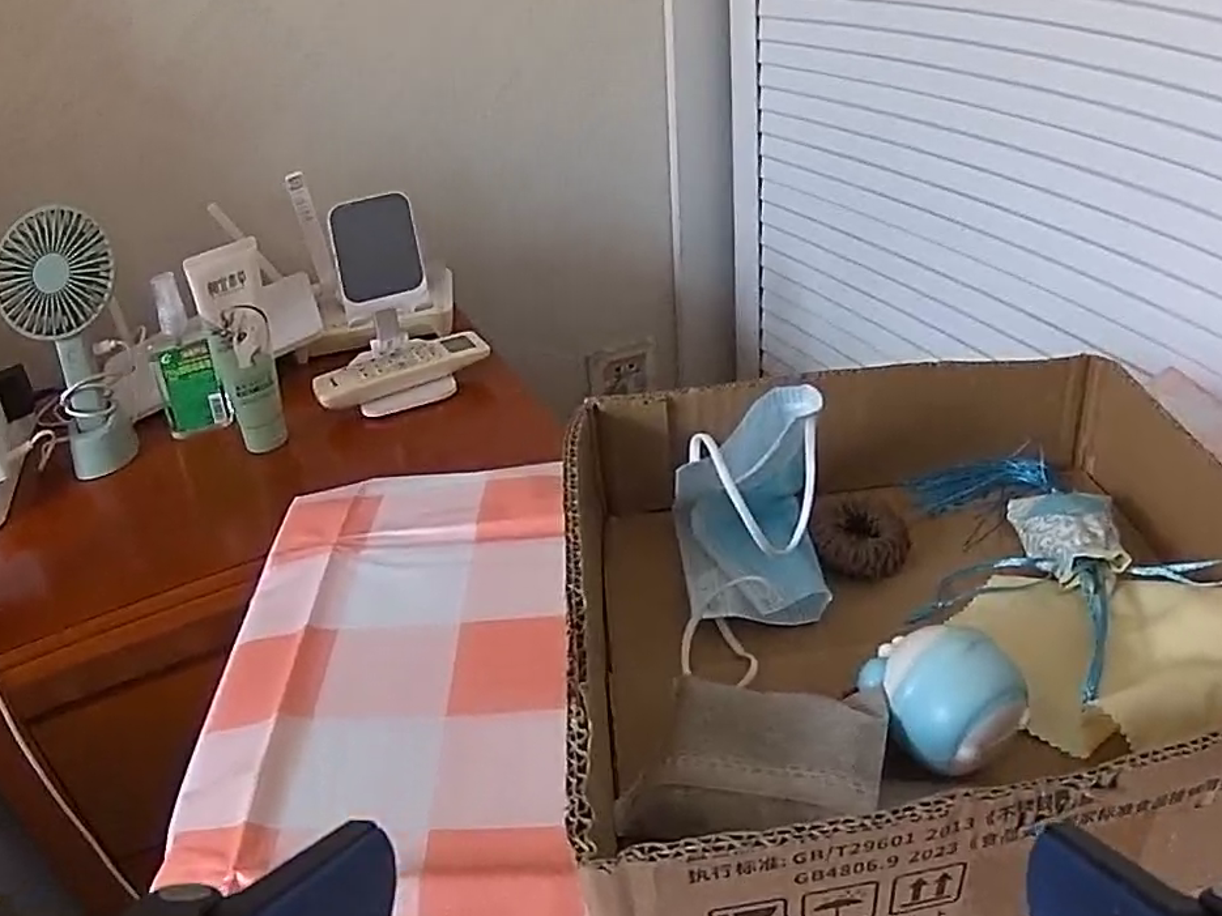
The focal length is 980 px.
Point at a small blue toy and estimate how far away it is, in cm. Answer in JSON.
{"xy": [952, 687], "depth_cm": 28.7}
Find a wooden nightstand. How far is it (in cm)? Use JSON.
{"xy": [116, 587], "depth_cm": 52.8}
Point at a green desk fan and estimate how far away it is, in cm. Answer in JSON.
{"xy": [51, 275], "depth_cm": 56.4}
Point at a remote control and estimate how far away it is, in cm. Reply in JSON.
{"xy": [378, 374], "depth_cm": 66.9}
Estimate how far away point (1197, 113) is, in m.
0.48
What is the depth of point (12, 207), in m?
0.65
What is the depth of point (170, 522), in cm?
58.3
